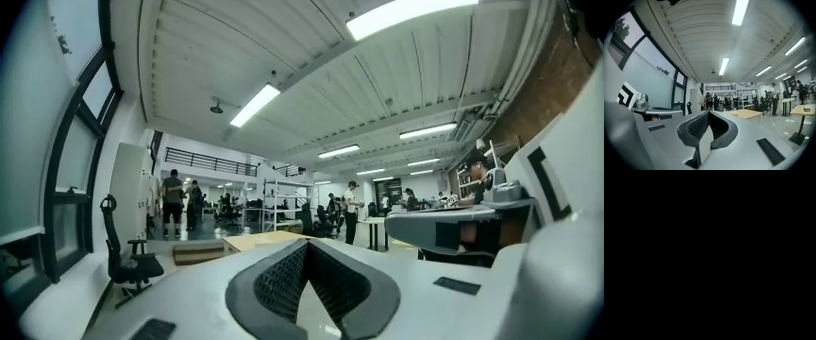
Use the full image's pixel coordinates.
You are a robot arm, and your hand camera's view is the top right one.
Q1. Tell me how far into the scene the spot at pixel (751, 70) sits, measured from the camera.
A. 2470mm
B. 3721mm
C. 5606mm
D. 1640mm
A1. A.

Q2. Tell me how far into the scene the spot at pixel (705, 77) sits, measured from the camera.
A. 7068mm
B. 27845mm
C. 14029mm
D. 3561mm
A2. D.

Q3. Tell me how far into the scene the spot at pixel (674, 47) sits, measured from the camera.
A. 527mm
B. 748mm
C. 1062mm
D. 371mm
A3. C.

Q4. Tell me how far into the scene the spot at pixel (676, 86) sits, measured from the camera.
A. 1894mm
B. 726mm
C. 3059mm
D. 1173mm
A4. A.

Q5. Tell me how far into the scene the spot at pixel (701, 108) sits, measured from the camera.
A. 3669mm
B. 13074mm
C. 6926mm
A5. A.

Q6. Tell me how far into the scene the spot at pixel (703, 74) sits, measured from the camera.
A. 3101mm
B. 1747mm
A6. A.

